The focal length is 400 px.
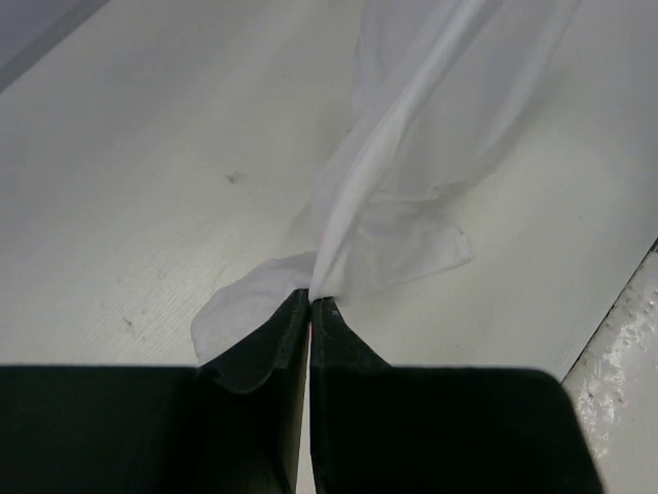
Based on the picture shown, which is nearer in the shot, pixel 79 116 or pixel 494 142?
pixel 79 116

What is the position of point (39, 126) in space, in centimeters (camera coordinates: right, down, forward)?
(-31.7, -14.2, 44.2)

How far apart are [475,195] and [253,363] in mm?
454

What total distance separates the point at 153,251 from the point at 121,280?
0.045 meters

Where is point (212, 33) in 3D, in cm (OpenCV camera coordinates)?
(-13.5, -26.3, 47.7)

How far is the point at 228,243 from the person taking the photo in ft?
1.456

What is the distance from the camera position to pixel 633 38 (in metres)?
0.536

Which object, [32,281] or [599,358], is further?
[599,358]

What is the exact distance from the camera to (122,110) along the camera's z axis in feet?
1.486

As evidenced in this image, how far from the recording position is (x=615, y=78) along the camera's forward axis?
1.720ft

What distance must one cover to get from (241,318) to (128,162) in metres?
0.216

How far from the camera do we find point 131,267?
1.411ft

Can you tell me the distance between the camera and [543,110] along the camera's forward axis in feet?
1.660

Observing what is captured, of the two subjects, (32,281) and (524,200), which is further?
(524,200)

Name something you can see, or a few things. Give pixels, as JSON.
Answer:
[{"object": "white t-shirt", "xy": [412, 134]}]

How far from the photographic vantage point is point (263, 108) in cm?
47.0

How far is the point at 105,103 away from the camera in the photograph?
17.81 inches

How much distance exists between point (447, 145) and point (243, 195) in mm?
240
